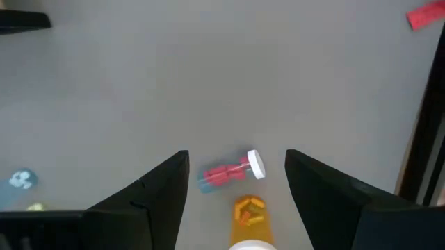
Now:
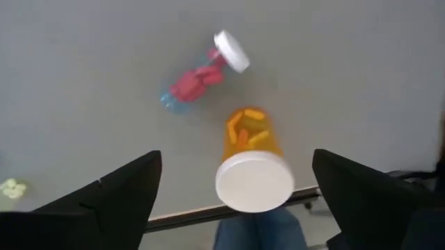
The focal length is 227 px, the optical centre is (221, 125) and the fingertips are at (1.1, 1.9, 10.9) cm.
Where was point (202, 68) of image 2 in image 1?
[232, 168]
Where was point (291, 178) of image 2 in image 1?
out of view
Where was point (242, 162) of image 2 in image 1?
[247, 248]
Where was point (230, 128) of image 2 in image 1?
[237, 209]
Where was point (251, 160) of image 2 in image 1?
[252, 248]
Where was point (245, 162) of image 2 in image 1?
[248, 249]
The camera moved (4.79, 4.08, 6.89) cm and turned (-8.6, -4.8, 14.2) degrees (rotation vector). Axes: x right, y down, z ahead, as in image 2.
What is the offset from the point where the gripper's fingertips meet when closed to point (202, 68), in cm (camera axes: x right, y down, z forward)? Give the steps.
Match in image 1: (232, 168)
Lens distortion: small
Corrected for the turn = (232, 168) rotated by (8.6, 4.8, -14.2) degrees = (257, 128)
Shift in y = 128 − 68 = 60 px
Pixels from centre = 128 − 125 = 3 px
Depth = (focal length × move down − pixels from centre × move ahead) ÷ shift = (227 × 4.08 − 3 × 6.89) ÷ 60 = (926.16 − 20.67) ÷ 60 = 905.49 ÷ 60 = 15.1 cm
Right of the camera = (x − centre x) × depth ÷ focal length = (202 − 221) × 15.1 ÷ 227 = -1.3 cm
Down from the camera = (y − centre y) × depth ÷ focal length = (68 − 125) × 15.1 ÷ 227 = -3.8 cm
Offset = (right, down, depth) − fingertips = (-1.3, -3.8, 15.1) − (1.1, 1.9, 10.9) = (-2.4, -5.7, 4.2) cm
Is that point where the fingertips would close? no
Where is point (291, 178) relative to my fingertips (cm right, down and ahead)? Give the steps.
Match in image 1: out of view, so can't triangulate
Depth by eye ≈ 12.5 cm
Right of the camera = (x − centre x) × depth ÷ focal length = (291 − 221) × 12.5 ÷ 227 = 3.9 cm
Down from the camera = (y − centre y) × depth ÷ focal length = (178 − 125) × 12.5 ÷ 227 = 2.9 cm
Offset = (right, down, depth) − fingertips = (3.9, 2.9, 12.5) − (1.1, 1.9, 10.9) = (2.8, 1.0, 1.6) cm
Is that point where the fingertips would close? maybe
